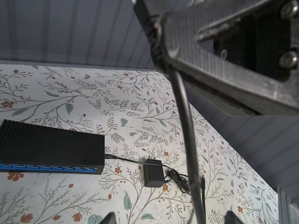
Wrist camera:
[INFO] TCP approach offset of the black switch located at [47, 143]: 14.3 centimeters
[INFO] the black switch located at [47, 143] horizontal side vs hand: Left
